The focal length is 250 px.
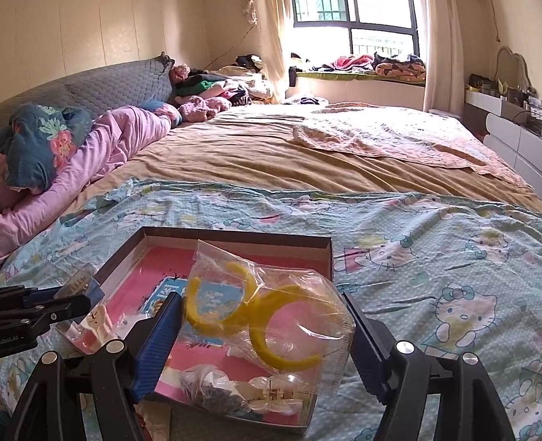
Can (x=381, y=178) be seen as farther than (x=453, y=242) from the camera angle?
Yes

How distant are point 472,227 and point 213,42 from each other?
10.350ft

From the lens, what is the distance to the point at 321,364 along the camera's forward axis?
8.4cm

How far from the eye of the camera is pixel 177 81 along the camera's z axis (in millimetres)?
1882

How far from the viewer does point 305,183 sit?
538 millimetres

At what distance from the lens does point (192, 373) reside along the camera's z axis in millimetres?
173

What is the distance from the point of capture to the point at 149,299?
11.31 inches

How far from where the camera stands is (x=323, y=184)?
1.707 ft

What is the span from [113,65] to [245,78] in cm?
121.7

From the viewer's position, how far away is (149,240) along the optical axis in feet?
1.265

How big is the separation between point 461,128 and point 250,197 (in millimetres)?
1242

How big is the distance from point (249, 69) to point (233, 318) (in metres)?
2.708

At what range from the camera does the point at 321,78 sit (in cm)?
241.5

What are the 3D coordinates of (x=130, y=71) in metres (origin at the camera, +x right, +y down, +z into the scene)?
(-1.093, -1.209, 1.486)

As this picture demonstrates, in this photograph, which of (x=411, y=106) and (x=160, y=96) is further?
(x=411, y=106)

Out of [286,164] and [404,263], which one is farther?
[286,164]

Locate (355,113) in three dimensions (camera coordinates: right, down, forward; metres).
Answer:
(0.456, -0.579, 1.201)

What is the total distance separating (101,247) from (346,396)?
1.566 feet

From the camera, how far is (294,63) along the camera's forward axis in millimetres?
2432

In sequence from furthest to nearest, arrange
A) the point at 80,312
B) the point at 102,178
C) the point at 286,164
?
the point at 102,178 → the point at 286,164 → the point at 80,312

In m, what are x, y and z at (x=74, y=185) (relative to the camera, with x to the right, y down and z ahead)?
(-0.640, -0.124, 0.625)

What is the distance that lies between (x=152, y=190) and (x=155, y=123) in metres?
0.697

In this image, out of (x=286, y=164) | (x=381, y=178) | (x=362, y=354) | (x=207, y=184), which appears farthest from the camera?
(x=286, y=164)
